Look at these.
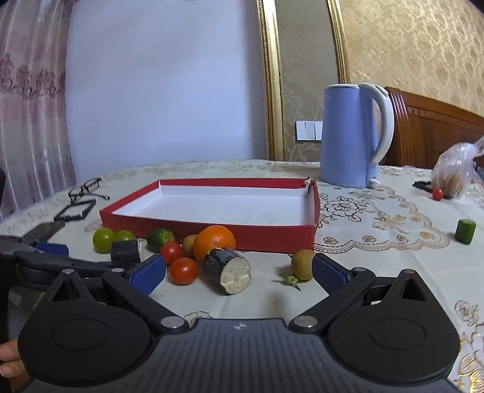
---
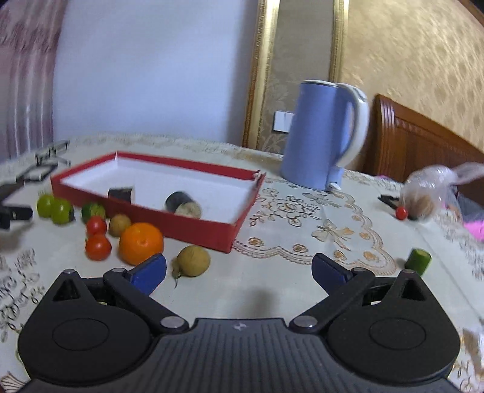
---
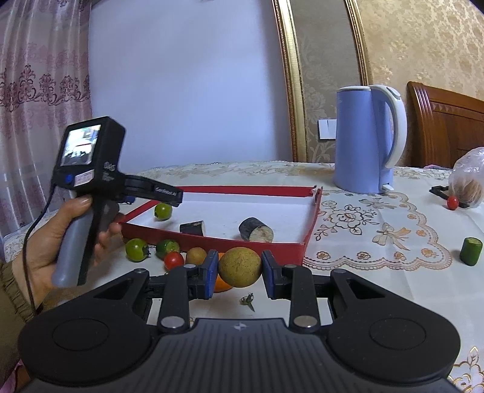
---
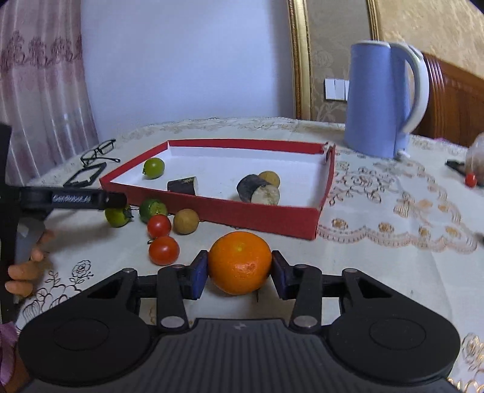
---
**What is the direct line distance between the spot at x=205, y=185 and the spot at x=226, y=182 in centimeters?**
3.1

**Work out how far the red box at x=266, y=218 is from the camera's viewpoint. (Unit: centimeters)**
20.4

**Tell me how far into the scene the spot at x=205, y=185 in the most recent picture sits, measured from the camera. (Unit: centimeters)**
31.7

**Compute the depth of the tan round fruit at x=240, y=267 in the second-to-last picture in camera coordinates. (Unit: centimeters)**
12.0

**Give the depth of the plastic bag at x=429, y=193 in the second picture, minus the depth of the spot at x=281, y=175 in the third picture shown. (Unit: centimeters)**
-29.6

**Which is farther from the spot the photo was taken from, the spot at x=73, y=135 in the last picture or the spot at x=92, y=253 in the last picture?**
spot at x=73, y=135 in the last picture

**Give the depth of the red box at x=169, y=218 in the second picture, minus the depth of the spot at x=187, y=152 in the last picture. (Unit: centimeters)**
-20.1

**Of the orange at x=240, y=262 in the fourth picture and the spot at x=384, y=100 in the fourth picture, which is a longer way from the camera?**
spot at x=384, y=100 in the fourth picture

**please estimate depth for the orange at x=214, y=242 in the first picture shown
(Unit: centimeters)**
21.2

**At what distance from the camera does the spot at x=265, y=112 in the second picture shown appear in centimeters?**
93.5

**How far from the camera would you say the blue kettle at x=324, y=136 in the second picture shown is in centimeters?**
41.9

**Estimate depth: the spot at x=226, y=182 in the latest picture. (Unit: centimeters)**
32.1

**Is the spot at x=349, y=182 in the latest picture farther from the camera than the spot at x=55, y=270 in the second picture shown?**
Yes.

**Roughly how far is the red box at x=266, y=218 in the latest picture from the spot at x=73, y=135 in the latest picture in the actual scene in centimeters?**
143.4

